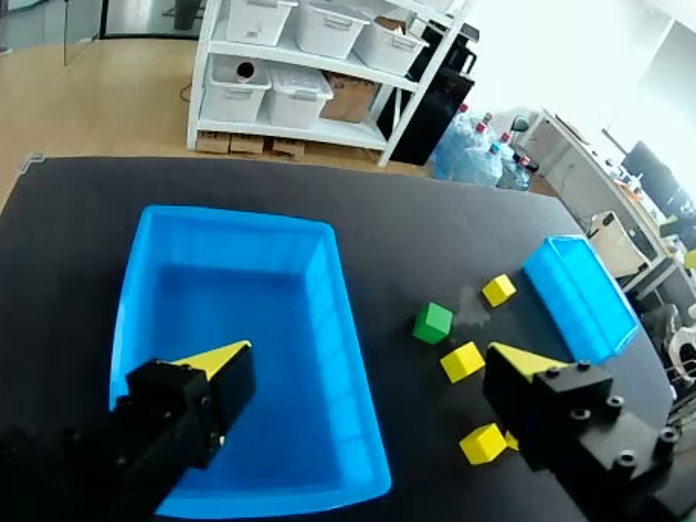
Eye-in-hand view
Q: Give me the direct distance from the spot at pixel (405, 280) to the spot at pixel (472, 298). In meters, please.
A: The distance from the spot at pixel (405, 280) to the spot at pixel (472, 298) is 0.103 m.
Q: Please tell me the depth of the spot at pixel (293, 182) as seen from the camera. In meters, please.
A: The depth of the spot at pixel (293, 182) is 0.415 m.
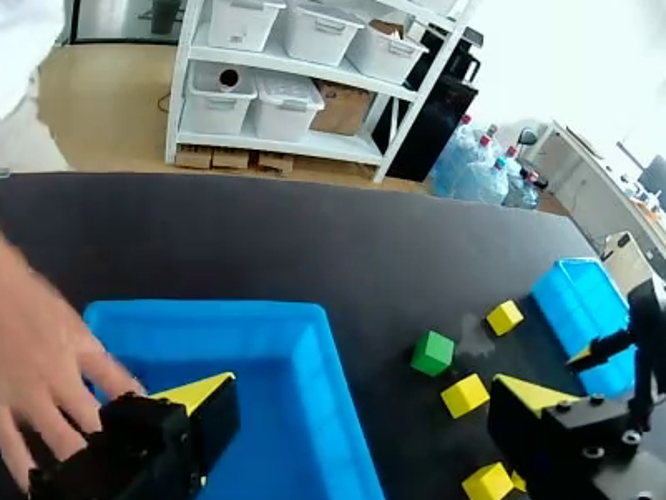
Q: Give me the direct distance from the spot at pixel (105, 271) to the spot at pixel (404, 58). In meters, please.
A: The distance from the spot at pixel (105, 271) to the spot at pixel (404, 58) is 1.508 m.
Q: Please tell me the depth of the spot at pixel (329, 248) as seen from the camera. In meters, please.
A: The depth of the spot at pixel (329, 248) is 0.398 m.
